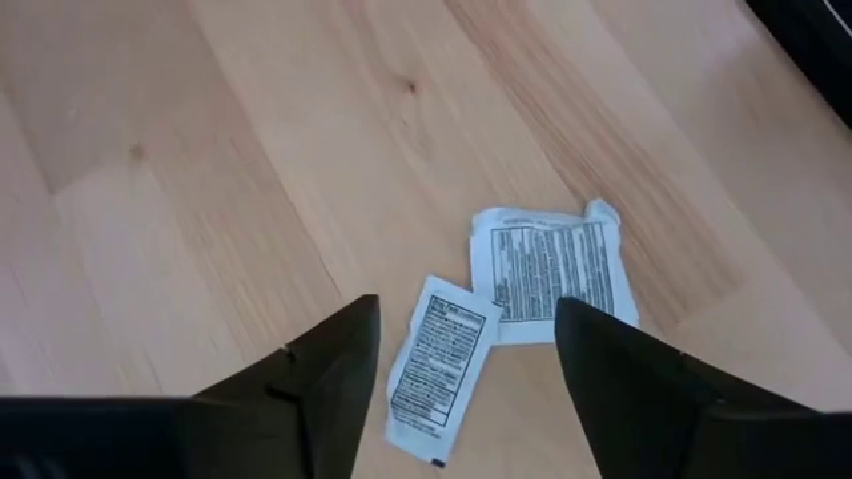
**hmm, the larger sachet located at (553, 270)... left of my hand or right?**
Confirmed: right.

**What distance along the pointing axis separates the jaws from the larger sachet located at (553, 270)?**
1.7 in forward.

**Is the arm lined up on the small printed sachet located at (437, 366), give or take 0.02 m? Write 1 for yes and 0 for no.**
0

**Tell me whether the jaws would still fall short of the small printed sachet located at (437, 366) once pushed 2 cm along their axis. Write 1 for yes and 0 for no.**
1

